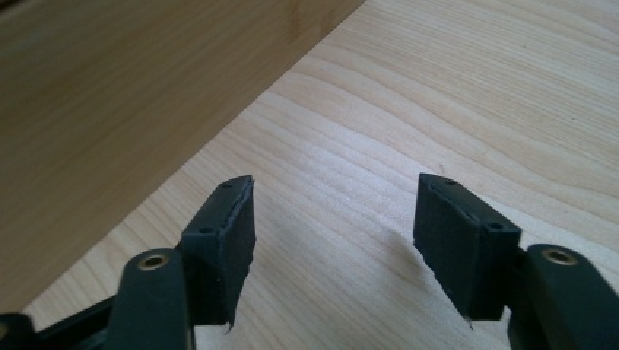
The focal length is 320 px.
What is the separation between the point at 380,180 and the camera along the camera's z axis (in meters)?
0.127

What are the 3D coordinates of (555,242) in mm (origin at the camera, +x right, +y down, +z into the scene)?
(87, 24, 112)

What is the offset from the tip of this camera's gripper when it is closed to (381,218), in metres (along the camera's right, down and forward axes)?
(0.018, 0.010, 0.007)

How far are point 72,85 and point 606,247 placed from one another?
0.176m

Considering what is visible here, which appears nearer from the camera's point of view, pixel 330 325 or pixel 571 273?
pixel 571 273

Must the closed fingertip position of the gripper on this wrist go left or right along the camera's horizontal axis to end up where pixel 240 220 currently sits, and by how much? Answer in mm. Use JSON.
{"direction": "left", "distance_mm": 26}

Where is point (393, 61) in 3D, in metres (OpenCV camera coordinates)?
(0.043, -0.057, 0.160)

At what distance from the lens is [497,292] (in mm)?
68

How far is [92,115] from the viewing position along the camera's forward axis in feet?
0.303

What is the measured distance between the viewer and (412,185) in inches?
4.92

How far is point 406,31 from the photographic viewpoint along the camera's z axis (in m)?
0.171

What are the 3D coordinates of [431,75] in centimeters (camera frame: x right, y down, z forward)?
(6.0, -4.9, 15.5)

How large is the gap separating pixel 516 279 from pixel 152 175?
0.121 m

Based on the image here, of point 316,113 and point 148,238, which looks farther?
point 316,113

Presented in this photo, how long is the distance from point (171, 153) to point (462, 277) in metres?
0.109

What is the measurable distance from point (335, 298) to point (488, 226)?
5.8cm

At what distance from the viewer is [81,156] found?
3.78 inches

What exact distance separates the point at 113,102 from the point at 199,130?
1.53 inches

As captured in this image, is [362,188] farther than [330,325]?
Yes

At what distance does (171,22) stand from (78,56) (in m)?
0.028

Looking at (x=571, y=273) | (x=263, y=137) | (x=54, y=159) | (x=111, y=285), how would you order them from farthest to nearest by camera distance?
(x=263, y=137)
(x=111, y=285)
(x=54, y=159)
(x=571, y=273)

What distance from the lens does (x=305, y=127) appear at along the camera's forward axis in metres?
0.142

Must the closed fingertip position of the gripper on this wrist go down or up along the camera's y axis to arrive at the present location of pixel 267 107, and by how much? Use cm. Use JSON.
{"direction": "up", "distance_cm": 3.8}

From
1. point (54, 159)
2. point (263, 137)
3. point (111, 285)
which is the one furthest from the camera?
point (263, 137)

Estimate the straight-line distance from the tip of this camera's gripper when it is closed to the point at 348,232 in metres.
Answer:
0.016

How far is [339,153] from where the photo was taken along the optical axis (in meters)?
0.134

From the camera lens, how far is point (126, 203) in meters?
0.120
